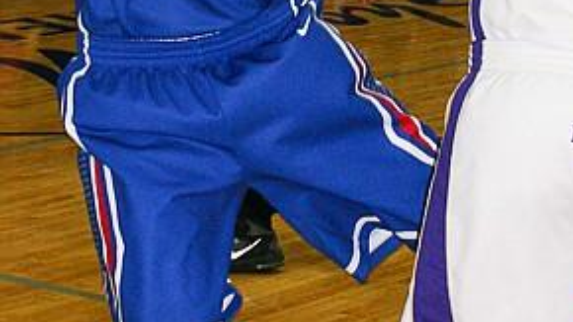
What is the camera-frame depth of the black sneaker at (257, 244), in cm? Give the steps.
Edges: (248, 219), (248, 275)
Physical size across the line of sight ≈ 15.1 cm
Size in the image = 275 − 219 = 56 px
Focal length ≈ 1960 px
Depth = focal length × physical size ÷ size in the image = 1960 × 15.1 ÷ 56 = 528.5 cm
